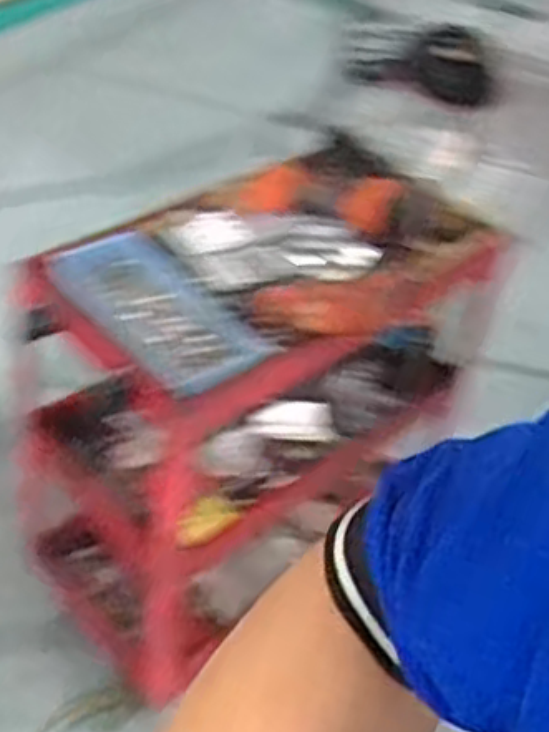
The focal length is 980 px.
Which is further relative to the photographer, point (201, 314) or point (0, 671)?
point (0, 671)

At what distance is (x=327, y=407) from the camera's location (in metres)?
1.550

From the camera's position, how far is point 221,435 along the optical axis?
1519 mm

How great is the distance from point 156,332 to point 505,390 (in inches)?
44.85

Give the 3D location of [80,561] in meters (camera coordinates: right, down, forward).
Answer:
(-0.309, 0.306, 1.592)

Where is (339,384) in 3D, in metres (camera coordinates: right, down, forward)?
(0.100, 0.026, 1.558)

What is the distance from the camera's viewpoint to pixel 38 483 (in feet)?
5.004

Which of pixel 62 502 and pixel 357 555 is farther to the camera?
pixel 62 502

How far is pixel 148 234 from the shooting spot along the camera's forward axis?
134.8cm

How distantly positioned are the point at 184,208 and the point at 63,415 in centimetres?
36.4

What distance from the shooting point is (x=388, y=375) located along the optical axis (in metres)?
1.634

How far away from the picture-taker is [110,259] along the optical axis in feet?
4.269

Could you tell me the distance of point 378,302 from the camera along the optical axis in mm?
1256

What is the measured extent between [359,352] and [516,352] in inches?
38.50

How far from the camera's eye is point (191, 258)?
129.9 cm

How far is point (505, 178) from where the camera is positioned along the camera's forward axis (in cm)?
268.7

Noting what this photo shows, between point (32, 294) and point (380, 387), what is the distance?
615 mm

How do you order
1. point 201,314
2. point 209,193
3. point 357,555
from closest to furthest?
point 357,555 < point 201,314 < point 209,193

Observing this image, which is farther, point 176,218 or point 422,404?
point 422,404

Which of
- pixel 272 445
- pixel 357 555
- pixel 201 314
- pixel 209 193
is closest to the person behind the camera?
pixel 357 555

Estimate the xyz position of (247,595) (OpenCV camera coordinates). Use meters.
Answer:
(-0.044, 0.356, 1.607)

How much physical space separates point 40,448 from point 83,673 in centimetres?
37.4

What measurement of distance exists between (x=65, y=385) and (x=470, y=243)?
0.798m
